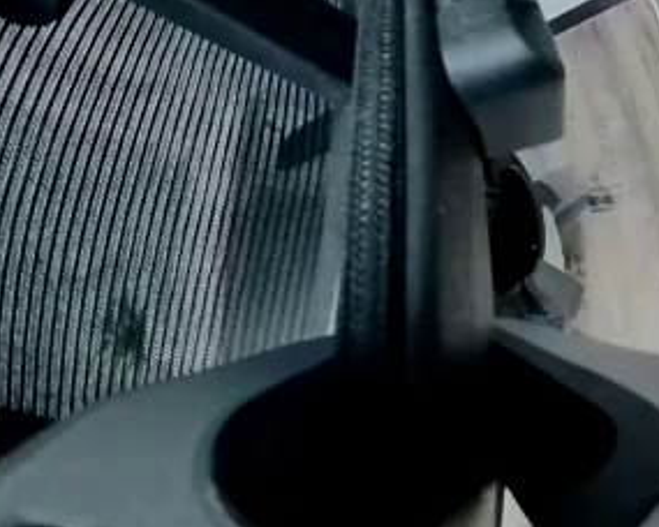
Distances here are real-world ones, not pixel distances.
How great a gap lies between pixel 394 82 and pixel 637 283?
1070mm

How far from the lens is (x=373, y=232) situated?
0.272ft

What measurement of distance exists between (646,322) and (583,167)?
50.9 centimetres

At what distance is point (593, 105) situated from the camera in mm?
831

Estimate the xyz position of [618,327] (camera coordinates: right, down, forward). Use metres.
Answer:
(0.785, 0.233, 0.800)

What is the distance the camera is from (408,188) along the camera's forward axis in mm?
81

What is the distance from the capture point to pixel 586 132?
86.0 cm

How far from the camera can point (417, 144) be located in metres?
0.080

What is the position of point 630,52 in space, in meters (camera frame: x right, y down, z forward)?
(0.942, -0.627, 0.696)

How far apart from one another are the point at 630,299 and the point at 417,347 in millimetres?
1061

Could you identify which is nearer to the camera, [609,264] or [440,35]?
[440,35]

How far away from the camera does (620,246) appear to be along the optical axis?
794mm

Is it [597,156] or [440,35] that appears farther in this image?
[597,156]

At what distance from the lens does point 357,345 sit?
85 millimetres

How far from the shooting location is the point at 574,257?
910 mm

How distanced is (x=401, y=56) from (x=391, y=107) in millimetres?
16
